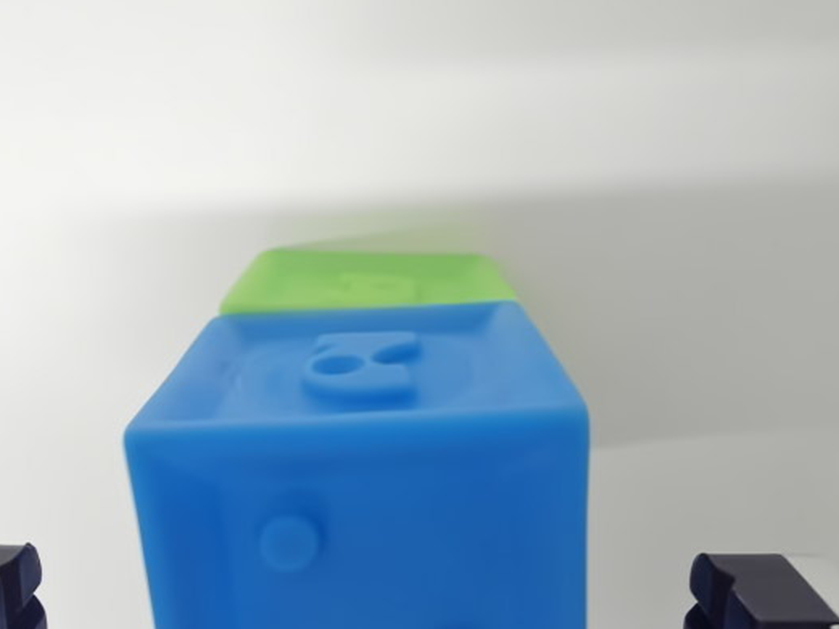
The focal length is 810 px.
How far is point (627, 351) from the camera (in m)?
0.195
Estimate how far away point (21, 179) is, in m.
0.184
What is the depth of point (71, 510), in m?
0.208
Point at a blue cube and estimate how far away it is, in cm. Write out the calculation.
Location: (360, 481)
Endpoints: (140, 521), (585, 521)
Apparent size = 585 − 140 = 445 px
Real size ≈ 5.2 cm
Depth = focal length × real size ÷ apparent size = 810 × 5.2 ÷ 445 = 9.5 cm
